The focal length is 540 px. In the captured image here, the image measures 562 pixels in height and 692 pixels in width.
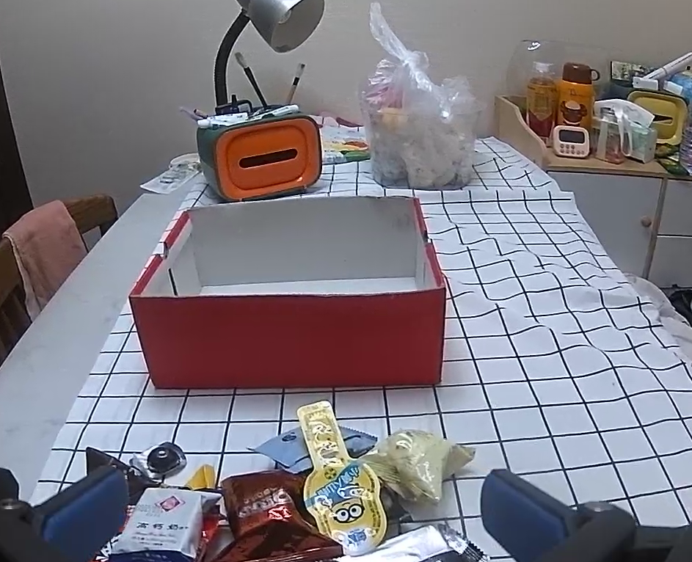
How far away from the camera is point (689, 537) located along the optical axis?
69 millimetres

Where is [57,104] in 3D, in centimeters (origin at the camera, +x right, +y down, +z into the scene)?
(-73.4, -48.0, 123.1)

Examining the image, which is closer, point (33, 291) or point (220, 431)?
point (220, 431)

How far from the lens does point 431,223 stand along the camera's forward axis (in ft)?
2.69

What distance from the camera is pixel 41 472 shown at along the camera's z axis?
0.41m

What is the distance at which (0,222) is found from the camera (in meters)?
2.61

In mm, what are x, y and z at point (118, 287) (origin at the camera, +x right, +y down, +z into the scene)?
(-309, 4, 701)

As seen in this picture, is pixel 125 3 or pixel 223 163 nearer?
pixel 223 163

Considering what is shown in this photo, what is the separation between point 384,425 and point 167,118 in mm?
1071

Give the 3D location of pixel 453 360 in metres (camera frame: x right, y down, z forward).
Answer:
(0.108, 0.078, 0.534)

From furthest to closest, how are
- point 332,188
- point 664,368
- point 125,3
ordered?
point 125,3 > point 332,188 > point 664,368

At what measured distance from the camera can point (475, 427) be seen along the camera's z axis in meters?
0.45

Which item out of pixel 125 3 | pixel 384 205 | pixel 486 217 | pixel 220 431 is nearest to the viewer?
pixel 220 431

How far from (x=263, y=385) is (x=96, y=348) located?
222 millimetres

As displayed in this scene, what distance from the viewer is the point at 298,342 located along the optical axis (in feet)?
1.56

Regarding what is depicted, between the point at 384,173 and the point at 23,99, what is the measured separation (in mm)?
993

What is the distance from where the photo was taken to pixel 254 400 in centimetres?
49.3

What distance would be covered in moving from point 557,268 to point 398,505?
0.43 meters

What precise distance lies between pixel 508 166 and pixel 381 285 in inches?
20.26

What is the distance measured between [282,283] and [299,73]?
0.75 m

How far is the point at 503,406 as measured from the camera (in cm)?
47.2

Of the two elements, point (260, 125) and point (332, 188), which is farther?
point (332, 188)

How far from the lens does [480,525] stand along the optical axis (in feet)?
1.18
